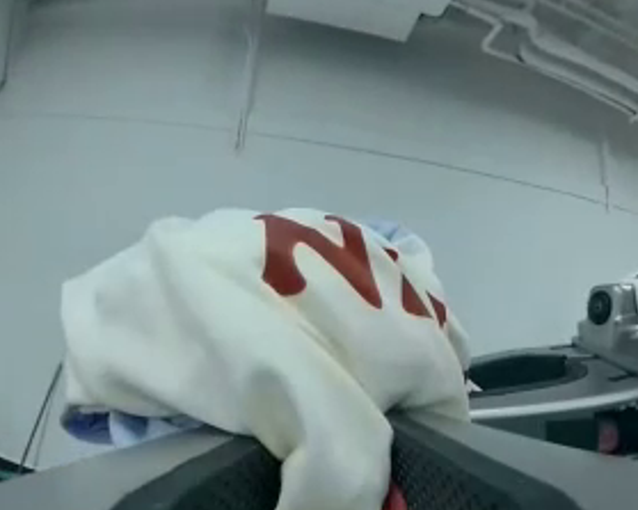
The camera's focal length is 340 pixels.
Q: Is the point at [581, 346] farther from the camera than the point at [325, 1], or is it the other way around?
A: The point at [325, 1]
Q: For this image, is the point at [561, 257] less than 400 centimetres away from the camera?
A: Yes
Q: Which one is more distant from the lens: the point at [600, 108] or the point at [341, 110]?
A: The point at [600, 108]
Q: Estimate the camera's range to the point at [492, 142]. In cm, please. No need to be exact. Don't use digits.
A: Two hundred seven centimetres
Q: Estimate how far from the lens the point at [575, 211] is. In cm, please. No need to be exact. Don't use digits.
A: Two hundred eight centimetres
